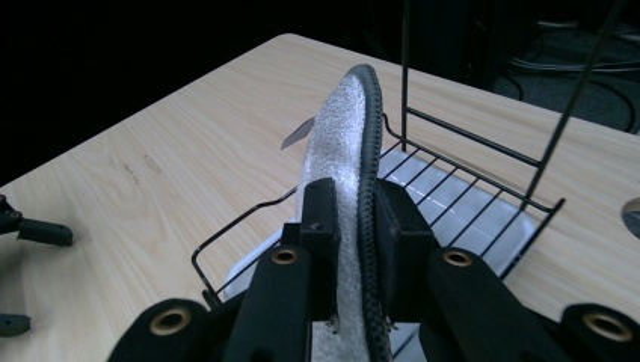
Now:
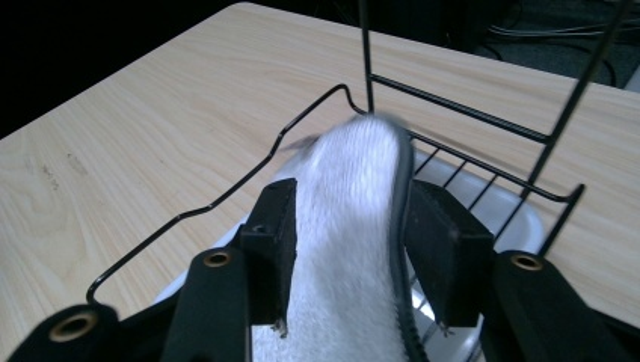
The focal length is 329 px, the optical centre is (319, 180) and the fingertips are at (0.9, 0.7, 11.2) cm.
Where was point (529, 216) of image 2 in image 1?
[525, 223]
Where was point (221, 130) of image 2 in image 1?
[273, 143]
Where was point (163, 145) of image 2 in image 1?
[225, 152]
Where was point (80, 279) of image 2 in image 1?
[164, 255]
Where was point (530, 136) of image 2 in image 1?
[526, 161]
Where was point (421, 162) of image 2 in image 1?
[442, 177]
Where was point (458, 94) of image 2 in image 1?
[474, 125]
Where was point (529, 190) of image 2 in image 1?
[526, 203]
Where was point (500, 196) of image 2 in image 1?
[503, 207]
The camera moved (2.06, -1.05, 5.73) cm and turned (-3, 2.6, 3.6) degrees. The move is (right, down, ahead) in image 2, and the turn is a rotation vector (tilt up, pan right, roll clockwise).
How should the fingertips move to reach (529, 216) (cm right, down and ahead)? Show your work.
In image 1: (525, 223)
Lens distortion: small
Without the rotation = (525, 223) rotated by (3, -2.6, -3.6) degrees = (506, 193)
Shift in x = 506 − 529 = -23 px
Pixels from centre = 506 − 319 = 187 px
Depth = (focal length × move right − pixels from centre × move ahead) / shift = (329 × 2.06 − 187 × 5.73) / (-23) = (677.74 − 1071.51) / (-23) = -393.77 / (-23) = 17.1 cm
Right of the camera = (x − centre x) × depth / focal length = (529 − 319) × 17.1 / 329 = 10.9 cm
Down from the camera = (y − centre y) × depth / focal length = (216 − 180) × 17.1 / 329 = 1.9 cm
From the fingertips = (right, down, depth) − fingertips = (10.9, 1.9, 17.1) − (0.9, 0.7, 11.2) = (10.0, 1.2, 5.9) cm
Would the fingertips close on that exact spot? no
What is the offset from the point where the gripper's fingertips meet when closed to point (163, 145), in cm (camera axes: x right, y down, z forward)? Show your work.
In image 1: (225, 152)
Lens distortion: small
Without the rotation = (225, 152) rotated by (3, -2.6, -3.6) degrees = (206, 141)
Shift in x = 206 − 163 = 43 px
Pixels from centre = 206 − 319 = -113 px
Depth = (focal length × move right − pixels from centre × move ahead) / shift = (329 × 2.06 − (-113) × 5.73) / 43 = (677.74 − (-647.49)) / 43 = 1325.23 / 43 = 30.8 cm
Right of the camera = (x − centre x) × depth / focal length = (163 − 319) × 30.8 / 329 = -14.6 cm
Down from the camera = (y − centre y) × depth / focal length = (145 − 180) × 30.8 / 329 = -3.3 cm
From the fingertips = (right, down, depth) − fingertips = (-14.6, -3.3, 30.8) − (0.9, 0.7, 11.2) = (-15.5, -4.0, 19.6) cm
Would the fingertips close on that exact spot? no
